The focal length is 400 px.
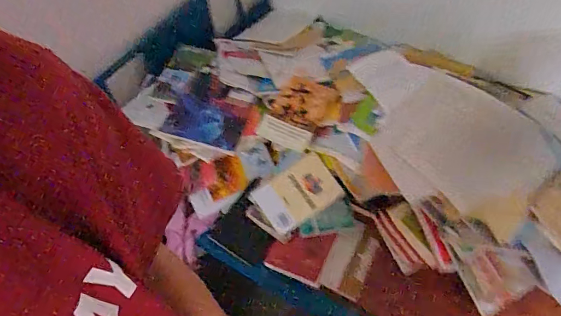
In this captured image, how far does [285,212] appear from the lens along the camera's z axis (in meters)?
1.071

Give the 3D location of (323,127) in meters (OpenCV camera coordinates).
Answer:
(0.112, -0.078, 1.036)

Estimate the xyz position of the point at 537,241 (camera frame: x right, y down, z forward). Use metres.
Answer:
(0.572, 0.185, 0.895)

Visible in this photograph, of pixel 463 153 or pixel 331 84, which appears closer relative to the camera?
pixel 463 153

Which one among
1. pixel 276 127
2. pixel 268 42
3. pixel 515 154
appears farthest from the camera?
pixel 268 42

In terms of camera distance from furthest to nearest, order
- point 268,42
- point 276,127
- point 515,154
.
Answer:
point 268,42 > point 276,127 > point 515,154

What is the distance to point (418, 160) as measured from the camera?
941 millimetres

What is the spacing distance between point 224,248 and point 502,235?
2.182ft

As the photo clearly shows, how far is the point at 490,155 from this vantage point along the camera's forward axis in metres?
0.890

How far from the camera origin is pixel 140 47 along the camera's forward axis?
1.095 metres

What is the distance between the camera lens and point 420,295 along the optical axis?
0.941m

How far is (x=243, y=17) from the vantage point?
1.561 meters

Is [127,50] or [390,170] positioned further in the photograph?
[127,50]

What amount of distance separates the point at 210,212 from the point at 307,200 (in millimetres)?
264

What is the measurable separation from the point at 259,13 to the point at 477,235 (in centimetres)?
107.8

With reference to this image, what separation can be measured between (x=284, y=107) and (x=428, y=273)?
0.545m

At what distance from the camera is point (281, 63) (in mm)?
1201

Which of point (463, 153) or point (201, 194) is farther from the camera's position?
point (201, 194)

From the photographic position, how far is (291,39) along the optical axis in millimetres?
1455

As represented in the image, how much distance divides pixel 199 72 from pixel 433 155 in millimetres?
665

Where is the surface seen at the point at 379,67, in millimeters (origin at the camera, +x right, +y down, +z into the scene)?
(258, -237, 1051)

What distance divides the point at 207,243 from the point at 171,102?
0.390m

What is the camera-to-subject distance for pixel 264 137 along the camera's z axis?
1.076 meters
